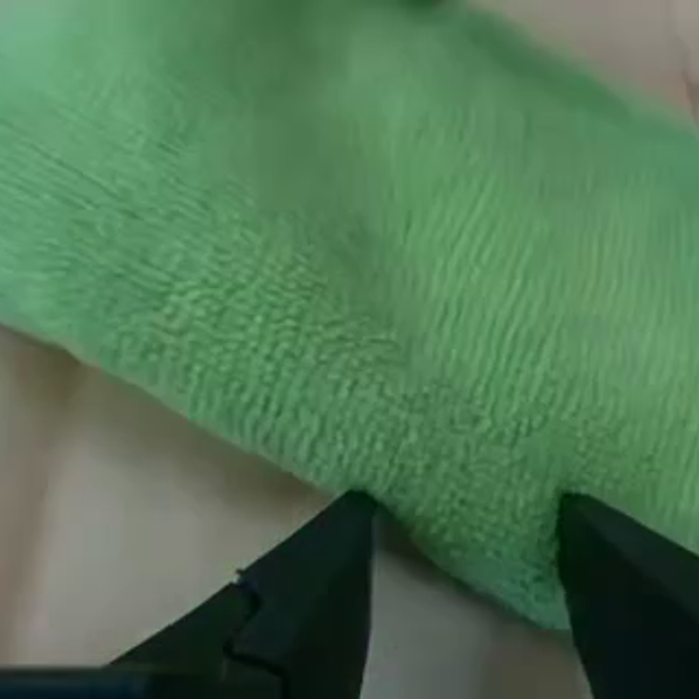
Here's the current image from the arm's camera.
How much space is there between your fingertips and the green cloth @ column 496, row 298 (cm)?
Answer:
3.8
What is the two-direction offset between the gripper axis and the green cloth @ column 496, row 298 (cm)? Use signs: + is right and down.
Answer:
0.5, -3.1
